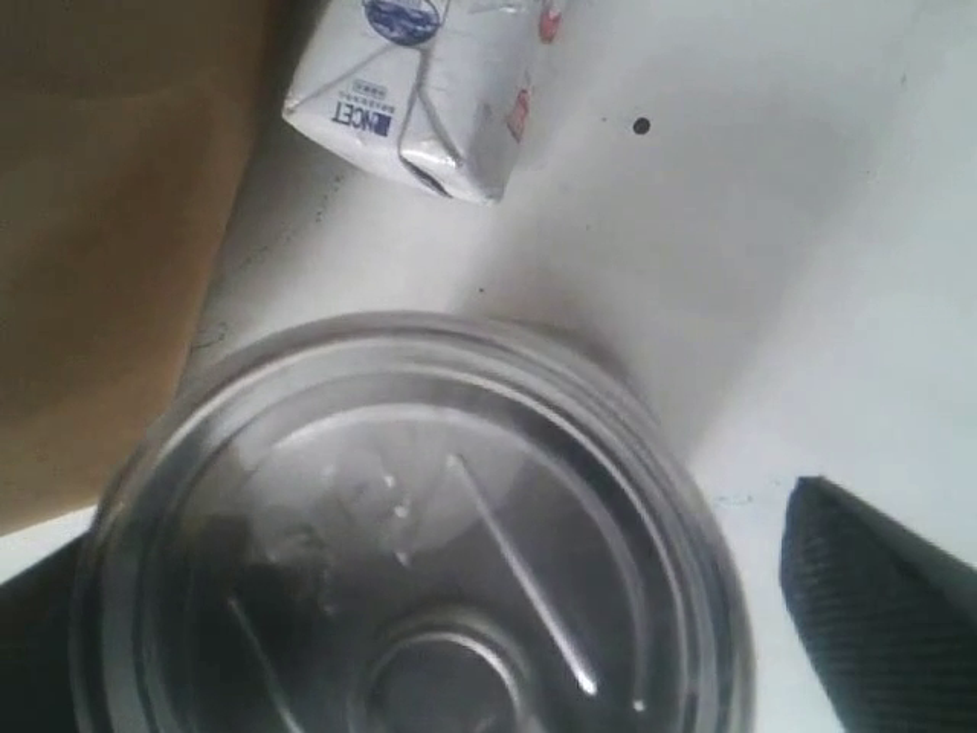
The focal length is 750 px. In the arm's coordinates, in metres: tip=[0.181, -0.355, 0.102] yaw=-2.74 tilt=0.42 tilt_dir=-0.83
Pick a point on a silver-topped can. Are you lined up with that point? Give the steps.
Silver-topped can: at (411, 519)
Going straight down, the gripper lands at: (497, 532)
Offset right in the image ≈ -0.005 m
Offset up in the image ≈ 0.009 m
Image right, in the arm's axes = (cos(yaw), sin(yaw)) = (cos(-2.74), sin(-2.74)) = (-0.920, -0.391)
Image up, in the arm's axes = (-sin(yaw), cos(yaw)) = (0.391, -0.920)
Move = offset right * image right + offset up * image up = -0.005 * (-0.920, -0.391) + 0.009 * (0.391, -0.920) = (0.008, -0.006) m
New position = tip + move = (0.181, -0.355) + (0.008, -0.006) = (0.189, -0.361) m
Length of the move = sqrt(0.008^2 + (-0.006)^2) = 0.010 m
Lined up (within 0.02 m)? 0.010 < 0.02, so yes
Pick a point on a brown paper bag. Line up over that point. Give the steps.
Brown paper bag: at (109, 228)
Going straight down, the gripper lands at: (497, 532)
Offset right in the image ≈ -0.074 m
Offset up in the image ≈ 0.051 m
Image right, in the arm's axes = (cos(yaw), sin(yaw)) = (cos(-2.74), sin(-2.74)) = (-0.920, -0.391)
Image up, in the arm's axes = (-sin(yaw), cos(yaw)) = (0.391, -0.920)
Move = offset right * image right + offset up * image up = -0.074 * (-0.920, -0.391) + 0.051 * (0.391, -0.920) = (0.088, -0.018) m
New position = tip + move = (0.181, -0.355) + (0.088, -0.018) = (0.269, -0.373) m
Length of the move = sqrt(0.088^2 + (-0.018)^2) = 0.090 m
Already lined up (within 0.02 m)? 0.090 >= 0.02, so no
